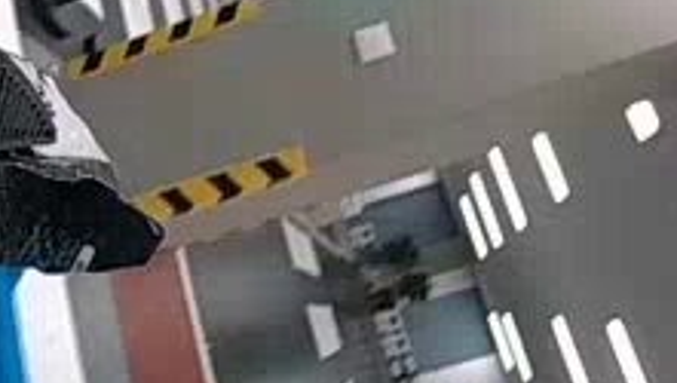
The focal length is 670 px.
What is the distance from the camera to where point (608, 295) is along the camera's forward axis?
6.18m

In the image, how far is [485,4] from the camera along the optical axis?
2.37 m

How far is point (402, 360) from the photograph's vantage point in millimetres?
11377

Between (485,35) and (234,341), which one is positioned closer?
(485,35)

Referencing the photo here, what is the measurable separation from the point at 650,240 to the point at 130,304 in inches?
144.11

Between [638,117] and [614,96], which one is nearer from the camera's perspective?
[614,96]

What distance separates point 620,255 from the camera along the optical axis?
552.4 centimetres

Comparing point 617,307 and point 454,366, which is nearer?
point 617,307

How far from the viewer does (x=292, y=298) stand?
6.14 m

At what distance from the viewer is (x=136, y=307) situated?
268.2 centimetres

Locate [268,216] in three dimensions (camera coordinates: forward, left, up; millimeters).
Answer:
(2929, 318, -106)

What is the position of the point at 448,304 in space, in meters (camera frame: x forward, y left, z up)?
(11.379, -1.772, -1.855)

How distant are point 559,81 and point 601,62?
0.14 meters

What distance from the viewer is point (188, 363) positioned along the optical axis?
3.06m

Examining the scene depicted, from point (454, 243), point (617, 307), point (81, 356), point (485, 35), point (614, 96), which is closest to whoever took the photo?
point (81, 356)

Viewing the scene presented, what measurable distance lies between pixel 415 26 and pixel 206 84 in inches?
31.05

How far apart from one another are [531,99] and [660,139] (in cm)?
206.2

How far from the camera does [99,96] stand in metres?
2.48

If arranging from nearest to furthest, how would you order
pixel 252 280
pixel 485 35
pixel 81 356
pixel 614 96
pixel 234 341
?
pixel 81 356 → pixel 485 35 → pixel 614 96 → pixel 234 341 → pixel 252 280

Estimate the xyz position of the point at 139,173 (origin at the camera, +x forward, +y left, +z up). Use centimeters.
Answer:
(240.4, 74.1, 6.8)

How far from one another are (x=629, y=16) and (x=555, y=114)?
21.03 inches

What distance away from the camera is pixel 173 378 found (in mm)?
2865

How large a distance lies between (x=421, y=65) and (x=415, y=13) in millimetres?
202
